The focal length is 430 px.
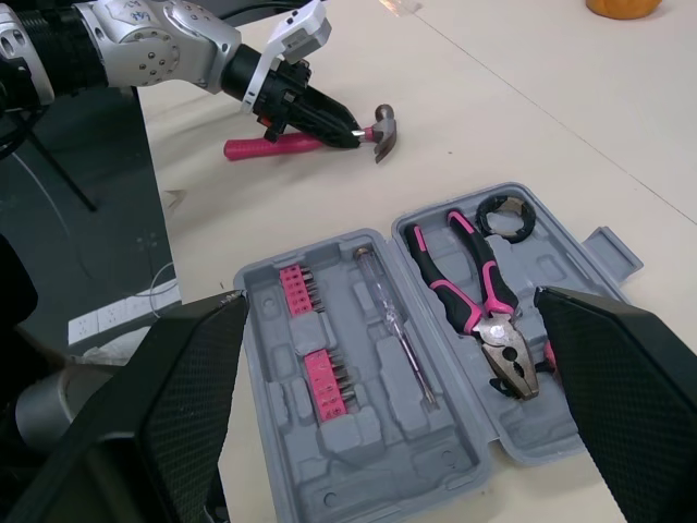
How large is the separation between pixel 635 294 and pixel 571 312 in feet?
0.891

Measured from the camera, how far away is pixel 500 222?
340 millimetres

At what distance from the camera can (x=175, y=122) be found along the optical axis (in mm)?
515

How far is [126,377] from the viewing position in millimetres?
62

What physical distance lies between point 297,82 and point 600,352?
37.4 centimetres

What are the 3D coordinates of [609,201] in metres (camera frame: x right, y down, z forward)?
(0.224, -0.054, 0.363)

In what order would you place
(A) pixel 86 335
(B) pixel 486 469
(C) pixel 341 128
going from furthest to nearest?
(A) pixel 86 335 > (C) pixel 341 128 > (B) pixel 486 469

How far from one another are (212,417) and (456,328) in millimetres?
229

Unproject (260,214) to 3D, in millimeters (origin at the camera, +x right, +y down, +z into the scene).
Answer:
(-83, -46, 397)

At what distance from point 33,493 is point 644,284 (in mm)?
364

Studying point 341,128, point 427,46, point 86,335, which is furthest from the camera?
point 86,335

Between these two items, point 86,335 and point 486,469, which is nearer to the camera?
point 486,469

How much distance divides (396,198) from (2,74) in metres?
0.307

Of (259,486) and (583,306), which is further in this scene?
(259,486)

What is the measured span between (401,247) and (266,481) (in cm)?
18.4

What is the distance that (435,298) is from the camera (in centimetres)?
29.9

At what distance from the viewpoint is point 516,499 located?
23.4 cm

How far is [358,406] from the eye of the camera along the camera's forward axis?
263 millimetres

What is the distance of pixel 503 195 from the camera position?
13.78 inches

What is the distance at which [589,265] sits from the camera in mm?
298

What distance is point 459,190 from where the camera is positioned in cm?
38.7

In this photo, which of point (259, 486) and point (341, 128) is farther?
point (341, 128)

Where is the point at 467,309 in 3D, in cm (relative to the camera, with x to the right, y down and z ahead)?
(7.9, 3.1, 28.6)
